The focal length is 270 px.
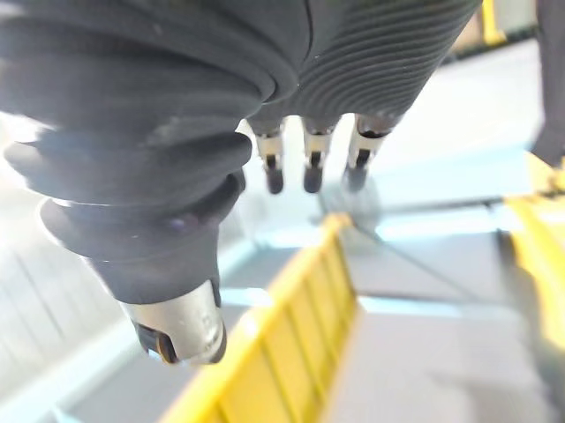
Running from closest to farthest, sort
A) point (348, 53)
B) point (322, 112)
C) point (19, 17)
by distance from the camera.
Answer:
point (19, 17), point (348, 53), point (322, 112)

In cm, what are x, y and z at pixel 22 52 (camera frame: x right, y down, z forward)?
(-3.2, -2.2, 3.3)

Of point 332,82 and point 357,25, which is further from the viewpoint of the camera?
point 332,82

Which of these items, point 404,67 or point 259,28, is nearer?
point 259,28

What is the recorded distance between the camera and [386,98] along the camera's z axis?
9.7cm

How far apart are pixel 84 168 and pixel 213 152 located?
0.025 m

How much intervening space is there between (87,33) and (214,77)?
19mm

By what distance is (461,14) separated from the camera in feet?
0.251

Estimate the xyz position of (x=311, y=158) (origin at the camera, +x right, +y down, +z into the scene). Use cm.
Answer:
(2.2, -3.9, 16.1)

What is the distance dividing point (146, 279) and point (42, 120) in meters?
0.046

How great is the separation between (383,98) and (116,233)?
0.096m

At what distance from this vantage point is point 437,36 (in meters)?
0.071

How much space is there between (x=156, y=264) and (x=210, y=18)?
58 mm

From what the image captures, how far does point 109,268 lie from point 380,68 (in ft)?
0.298

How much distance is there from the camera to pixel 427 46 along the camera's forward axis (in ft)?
0.235

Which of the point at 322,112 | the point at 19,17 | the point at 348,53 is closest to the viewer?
the point at 19,17

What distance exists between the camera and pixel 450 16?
7.3cm

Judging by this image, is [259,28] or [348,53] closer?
[259,28]

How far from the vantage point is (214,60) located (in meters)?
0.047

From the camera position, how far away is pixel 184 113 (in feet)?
0.161

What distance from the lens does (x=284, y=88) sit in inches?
2.60

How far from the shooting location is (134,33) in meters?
0.036

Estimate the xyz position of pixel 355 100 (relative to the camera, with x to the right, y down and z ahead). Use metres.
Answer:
(0.028, -0.043, 0.094)
